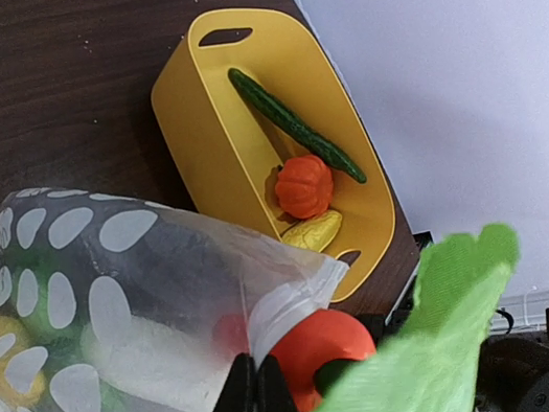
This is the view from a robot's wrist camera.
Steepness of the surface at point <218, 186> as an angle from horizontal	84°
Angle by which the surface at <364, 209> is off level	83°
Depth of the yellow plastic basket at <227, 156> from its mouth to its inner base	4.5 inches
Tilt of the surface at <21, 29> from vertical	90°
